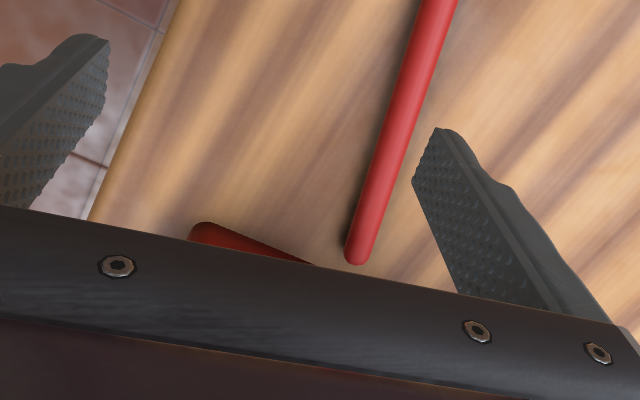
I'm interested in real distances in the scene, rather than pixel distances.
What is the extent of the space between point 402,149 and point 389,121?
17mm

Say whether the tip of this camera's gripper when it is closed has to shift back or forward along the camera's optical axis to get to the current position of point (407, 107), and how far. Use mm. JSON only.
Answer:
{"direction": "forward", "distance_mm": 77}

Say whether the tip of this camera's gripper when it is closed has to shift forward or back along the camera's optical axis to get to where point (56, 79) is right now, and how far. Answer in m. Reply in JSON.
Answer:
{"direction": "back", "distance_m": 0.052}

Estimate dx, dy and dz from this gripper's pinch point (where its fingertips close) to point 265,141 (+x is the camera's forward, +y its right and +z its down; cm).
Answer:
(9.9, -1.3, -0.3)

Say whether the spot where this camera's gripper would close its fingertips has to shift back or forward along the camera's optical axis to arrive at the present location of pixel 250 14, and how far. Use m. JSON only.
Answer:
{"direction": "forward", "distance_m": 0.065}

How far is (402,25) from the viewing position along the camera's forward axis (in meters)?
0.255

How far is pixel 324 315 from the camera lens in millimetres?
70

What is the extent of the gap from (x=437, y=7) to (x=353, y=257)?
0.143 metres

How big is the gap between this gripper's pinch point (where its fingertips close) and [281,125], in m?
0.096

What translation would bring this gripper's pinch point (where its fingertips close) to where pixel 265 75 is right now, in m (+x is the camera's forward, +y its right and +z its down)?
(0.080, -0.011, -0.033)

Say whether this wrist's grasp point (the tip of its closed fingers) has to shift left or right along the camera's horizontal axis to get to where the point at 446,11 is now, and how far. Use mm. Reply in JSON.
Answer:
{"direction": "right", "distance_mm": 72}

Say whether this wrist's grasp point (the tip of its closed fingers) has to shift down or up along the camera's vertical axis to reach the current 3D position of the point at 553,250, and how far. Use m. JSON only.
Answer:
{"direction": "down", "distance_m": 0.041}

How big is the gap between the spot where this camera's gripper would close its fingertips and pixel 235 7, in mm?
90

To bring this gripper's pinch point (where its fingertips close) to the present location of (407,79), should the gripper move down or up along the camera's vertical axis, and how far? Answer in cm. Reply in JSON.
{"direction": "up", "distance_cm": 2.9}

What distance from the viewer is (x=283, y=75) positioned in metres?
0.264

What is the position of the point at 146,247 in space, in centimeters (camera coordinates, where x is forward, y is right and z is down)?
(7.1, -2.3, 0.6)

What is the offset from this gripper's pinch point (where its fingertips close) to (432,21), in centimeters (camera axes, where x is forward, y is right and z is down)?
(5.7, 6.7, -5.2)

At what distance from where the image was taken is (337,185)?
0.981 feet

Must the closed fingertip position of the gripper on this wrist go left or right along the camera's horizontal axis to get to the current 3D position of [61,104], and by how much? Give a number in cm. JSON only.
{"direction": "left", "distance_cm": 4.7}
